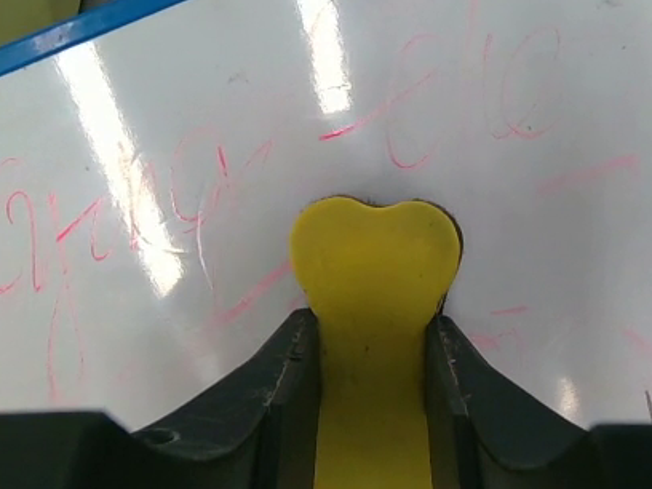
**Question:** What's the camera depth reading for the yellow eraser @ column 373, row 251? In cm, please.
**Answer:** About 13.0 centimeters.

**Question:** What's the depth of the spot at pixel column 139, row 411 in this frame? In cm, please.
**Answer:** 16.7 centimeters from the camera.

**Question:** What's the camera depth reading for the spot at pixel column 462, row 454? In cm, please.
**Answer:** It's roughly 7.5 centimeters from the lens.

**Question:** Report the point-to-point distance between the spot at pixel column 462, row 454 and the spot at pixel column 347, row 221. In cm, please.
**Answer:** About 6.4 centimeters apart.

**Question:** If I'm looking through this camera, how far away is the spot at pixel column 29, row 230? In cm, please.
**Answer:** 16.4 centimeters.

